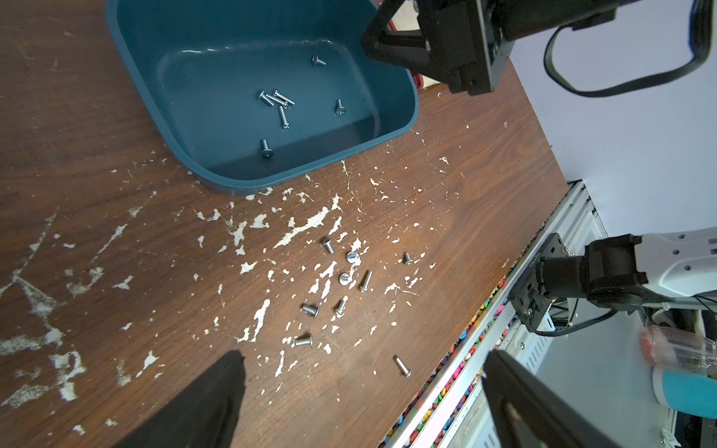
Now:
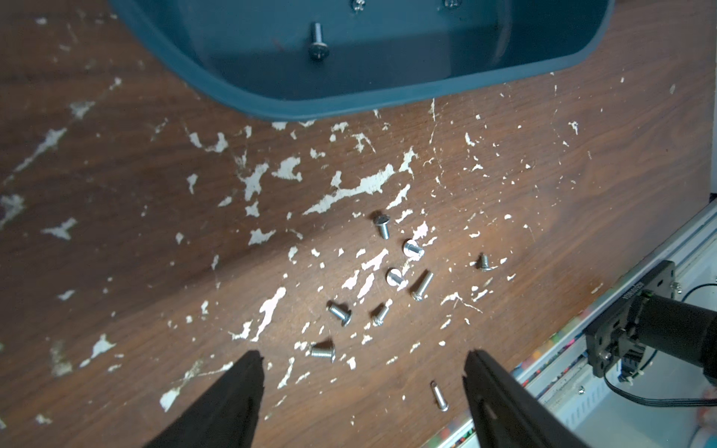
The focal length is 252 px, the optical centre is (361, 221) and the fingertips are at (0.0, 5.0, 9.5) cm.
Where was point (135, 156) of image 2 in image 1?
[166, 232]
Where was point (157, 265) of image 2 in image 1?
[183, 297]
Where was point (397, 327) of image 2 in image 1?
[356, 316]
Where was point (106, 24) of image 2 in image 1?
[147, 165]
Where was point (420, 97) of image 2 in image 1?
[332, 161]
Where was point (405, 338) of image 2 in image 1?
[364, 324]
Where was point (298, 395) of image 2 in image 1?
[292, 380]
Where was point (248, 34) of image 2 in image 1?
[226, 153]
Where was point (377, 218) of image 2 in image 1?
[323, 241]
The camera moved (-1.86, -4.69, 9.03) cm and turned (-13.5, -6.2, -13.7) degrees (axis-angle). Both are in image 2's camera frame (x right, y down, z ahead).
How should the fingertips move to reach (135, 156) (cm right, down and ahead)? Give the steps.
Match in image 1: (166, 232)
Lens distortion: small
Without the rotation = (166, 232) rotated by (13.5, 6.2, 13.7) degrees = (210, 132)
Shift in x = 210 - 135 = 75 px
Pixels from centre = 210 - 361 = -151 px
Depth = (focal length × move right - pixels from centre × move ahead) / shift = (252 × (-1.86) - (-151) × 9.03) / 75 = (-468.72 - (-1363.53)) / 75 = 894.81 / 75 = 11.9 cm
Right of the camera ≈ -10.7 cm
Down from the camera ≈ -2.9 cm
From the fingertips = (right, down, depth) - fingertips = (-10.7, -2.9, 11.9) - (0.0, 5.0, 9.5) = (-10.7, -7.9, 2.4) cm
If I closed now, would that point be between the fingertips? no
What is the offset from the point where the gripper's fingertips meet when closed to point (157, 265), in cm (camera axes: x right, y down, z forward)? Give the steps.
Match in image 1: (183, 297)
Lens distortion: small
Without the rotation = (183, 297) rotated by (13.5, 6.2, 13.7) degrees = (219, 196)
Shift in y = 196 - 265 = -69 px
Pixels from centre = 196 - 221 = -25 px
Depth = (focal length × move down - pixels from centre × move ahead) / shift = (252 × (-4.69) - (-25) × 9.03) / (-69) = (-1181.88 - (-225.75)) / (-69) = -956.13 / (-69) = 13.9 cm
Right of the camera = (x - centre x) × depth / focal length = (157 - 361) × 13.9 / 252 = -11.3 cm
Down from the camera = (y - centre y) × depth / focal length = (265 - 221) × 13.9 / 252 = 2.4 cm
From the fingertips = (right, down, depth) - fingertips = (-11.3, 2.4, 13.9) - (0.0, 5.0, 9.5) = (-11.3, -2.6, 4.4) cm
If I closed now, would that point be between the fingertips? no
